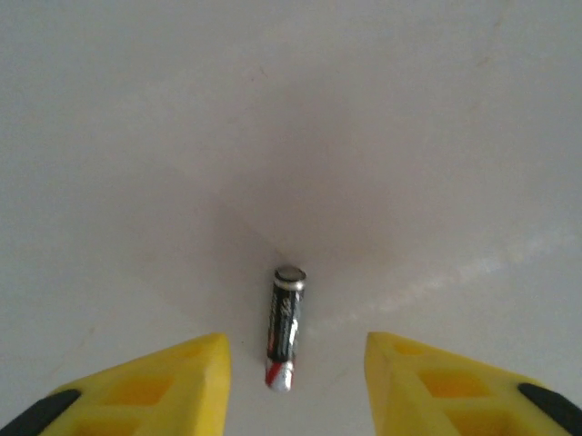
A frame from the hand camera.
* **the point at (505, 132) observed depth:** 10.3 cm
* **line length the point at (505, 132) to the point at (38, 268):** 15.5 cm
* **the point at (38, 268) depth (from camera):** 12.0 cm
